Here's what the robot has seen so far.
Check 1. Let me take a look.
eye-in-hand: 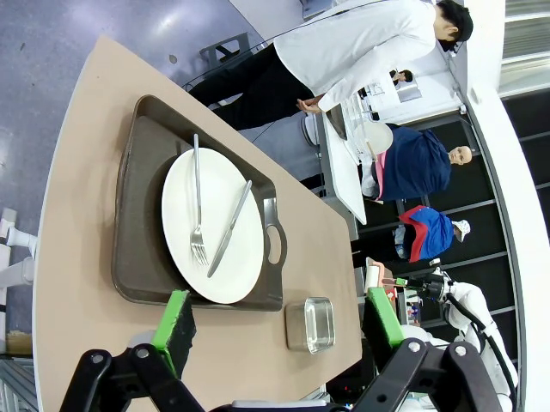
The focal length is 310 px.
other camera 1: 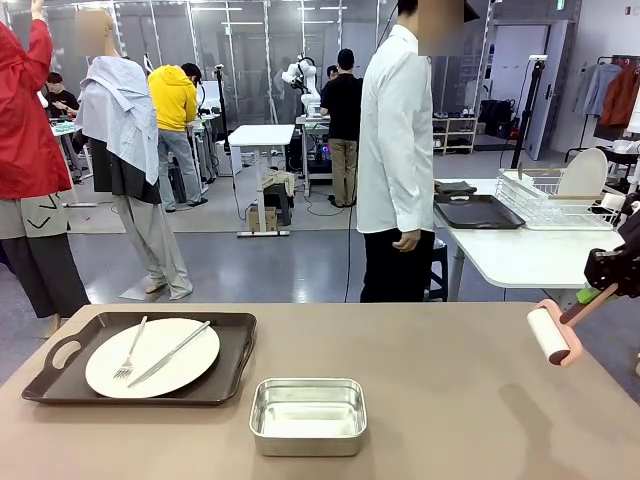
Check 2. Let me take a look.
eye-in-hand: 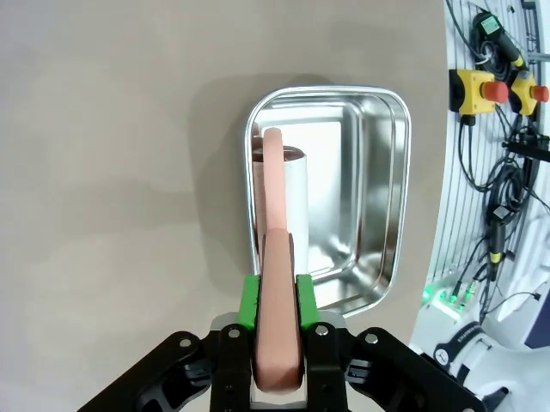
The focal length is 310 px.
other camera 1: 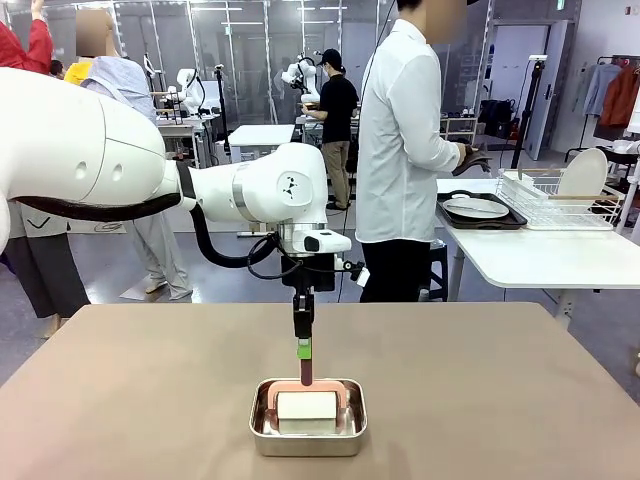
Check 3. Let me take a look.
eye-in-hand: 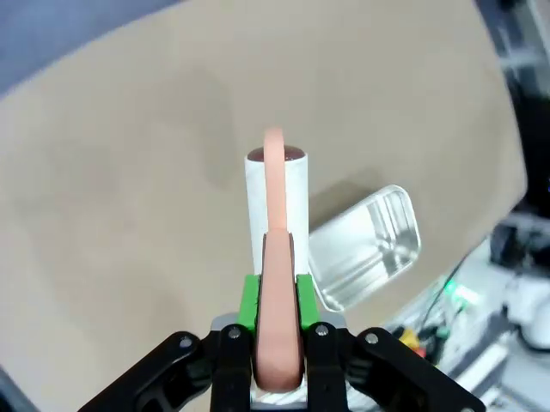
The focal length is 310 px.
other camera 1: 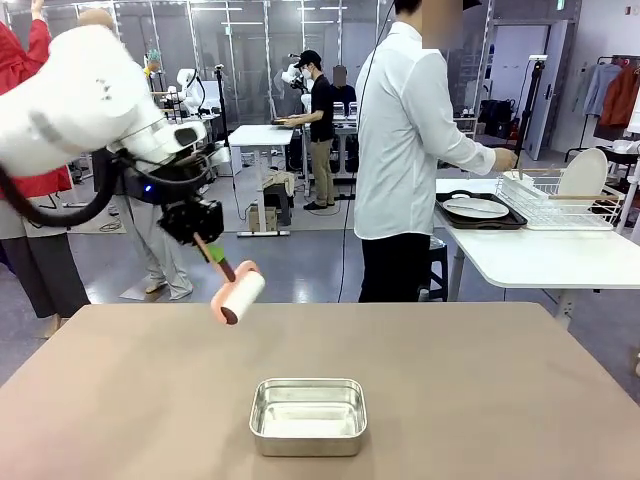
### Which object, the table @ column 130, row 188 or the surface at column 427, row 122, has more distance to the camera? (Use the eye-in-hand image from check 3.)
the surface at column 427, row 122

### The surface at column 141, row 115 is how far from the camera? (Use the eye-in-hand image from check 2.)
19.8 cm

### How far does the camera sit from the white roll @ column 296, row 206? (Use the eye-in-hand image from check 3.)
19.8 cm

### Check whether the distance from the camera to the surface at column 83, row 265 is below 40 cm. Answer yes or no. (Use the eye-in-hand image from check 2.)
yes

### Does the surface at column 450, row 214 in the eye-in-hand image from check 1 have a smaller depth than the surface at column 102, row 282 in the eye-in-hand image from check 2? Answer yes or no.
no

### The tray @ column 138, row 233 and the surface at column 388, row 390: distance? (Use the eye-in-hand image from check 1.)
36.3 cm

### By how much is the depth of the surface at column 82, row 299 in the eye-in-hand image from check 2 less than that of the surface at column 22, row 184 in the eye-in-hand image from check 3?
8.7 cm

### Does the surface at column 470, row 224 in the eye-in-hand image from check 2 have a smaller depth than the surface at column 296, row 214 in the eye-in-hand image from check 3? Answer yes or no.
no

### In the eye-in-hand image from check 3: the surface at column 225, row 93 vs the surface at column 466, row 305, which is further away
the surface at column 466, row 305

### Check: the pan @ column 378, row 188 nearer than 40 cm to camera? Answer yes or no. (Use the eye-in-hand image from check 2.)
yes

